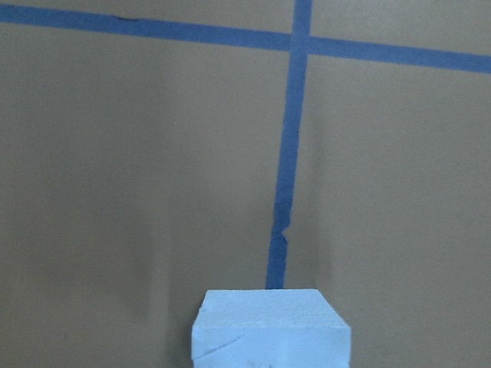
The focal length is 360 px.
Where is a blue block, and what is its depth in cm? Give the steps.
Location: (244, 329)
Edges: (192, 328), (350, 328)
Size in the image = 350 - 192 = 158 px
True size: about 5.7 cm
Depth = focal length * true size / size in the image = 360 * 5.7 / 158 = 13.0 cm
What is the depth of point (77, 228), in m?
0.20
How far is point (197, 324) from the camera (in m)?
0.13
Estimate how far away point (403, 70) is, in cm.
20.1
